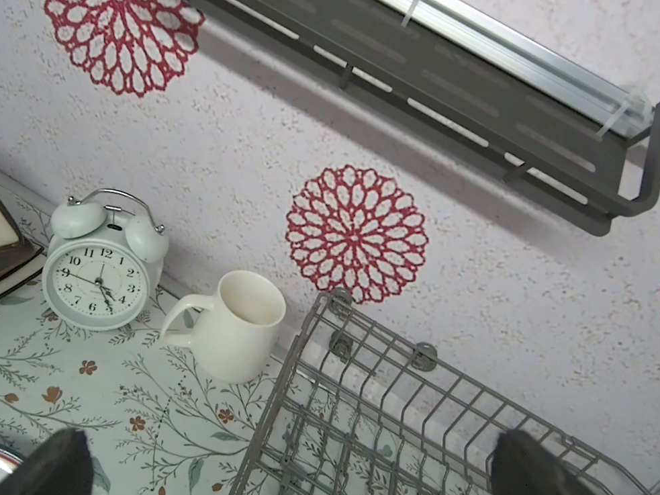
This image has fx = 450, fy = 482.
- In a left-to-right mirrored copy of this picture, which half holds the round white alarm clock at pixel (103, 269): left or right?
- Right.
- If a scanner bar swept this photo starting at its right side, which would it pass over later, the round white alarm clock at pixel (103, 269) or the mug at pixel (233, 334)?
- The round white alarm clock.
